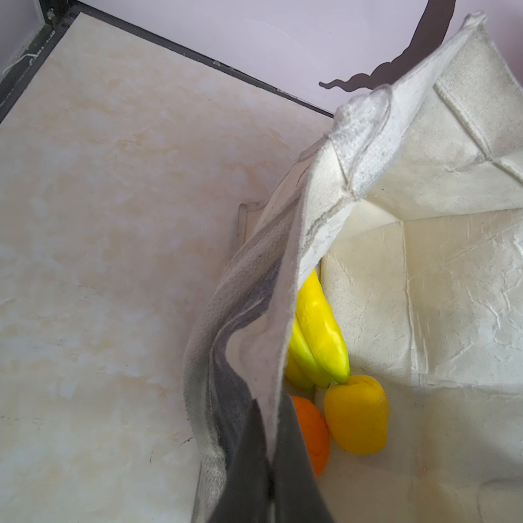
the yellow fruit near (357,411) how wide
Use meters. Use a full sentence.
Answer: The physical width of the yellow fruit near (357,411) comes out to 0.06 metres.
Determine the distance from the orange near (316,426) to the grocery bag near (444,215). Use meters. Use a full sentence.
Answer: The grocery bag near (444,215) lies at a distance from the orange near (316,426) of about 0.23 metres.
